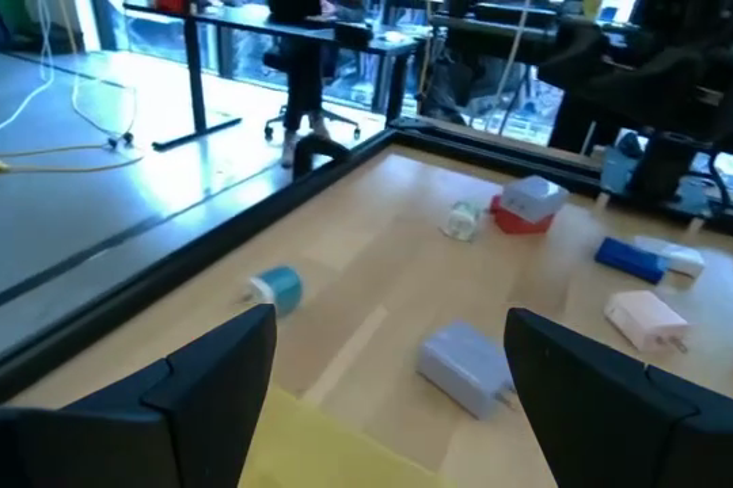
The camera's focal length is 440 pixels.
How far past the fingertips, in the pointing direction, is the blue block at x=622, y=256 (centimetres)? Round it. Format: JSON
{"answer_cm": 32}

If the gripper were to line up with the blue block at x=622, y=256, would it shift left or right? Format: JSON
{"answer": "right"}

